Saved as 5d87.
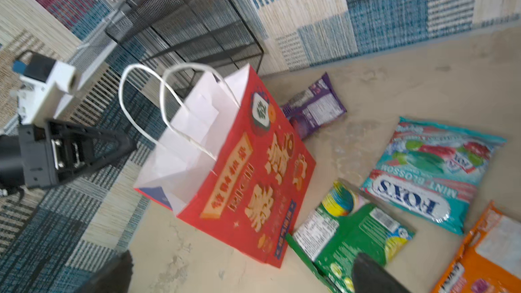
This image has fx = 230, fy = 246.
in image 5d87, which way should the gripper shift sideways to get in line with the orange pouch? Right.
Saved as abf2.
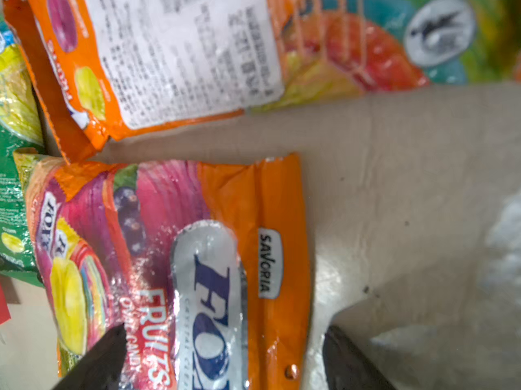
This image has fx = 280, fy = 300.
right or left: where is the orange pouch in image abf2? Left.
